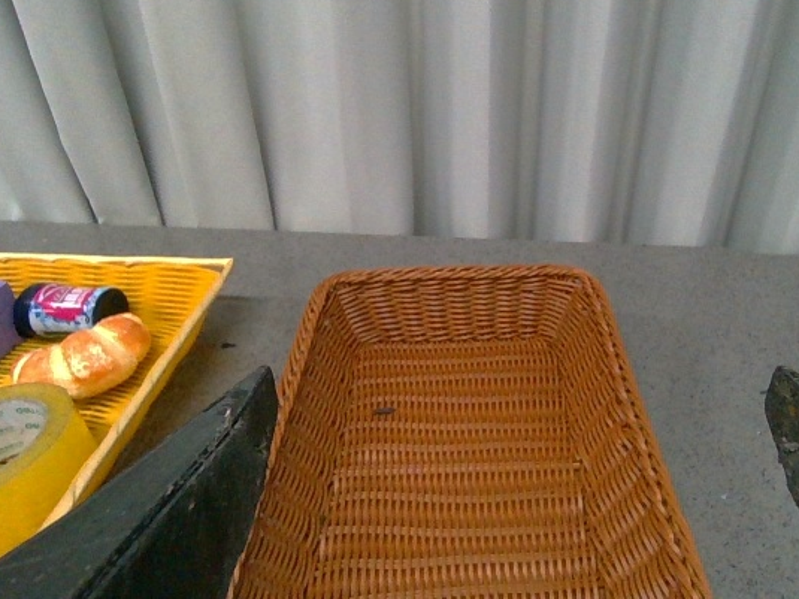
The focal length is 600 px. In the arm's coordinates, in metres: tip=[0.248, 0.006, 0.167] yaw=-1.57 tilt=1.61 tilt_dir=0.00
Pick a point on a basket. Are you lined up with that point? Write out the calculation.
Basket: pixel (465, 450)
Where the gripper would land if lowered vertically: below the image
Gap right in the image ≈ -0.012 m
Gap up in the image ≈ 0.226 m
Image right, in the arm's axes = (cos(yaw), sin(yaw)) = (cos(-1.57), sin(-1.57)) = (0.001, -1.000)
Image up, in the arm's axes = (-sin(yaw), cos(yaw)) = (1.000, 0.001)
Move = gap right × image right + gap up × image up = -0.012 × (0.001, -1.000) + 0.226 × (1.000, 0.001) = (0.226, 0.012) m
Target = tip + move = (0.248, 0.006) + (0.226, 0.012) = (0.474, 0.018) m
Length of the move = √(0.226² + 0.012²) = 0.226 m
Lined up (within 0.02 m)? 0.226 ≥ 0.02, so no
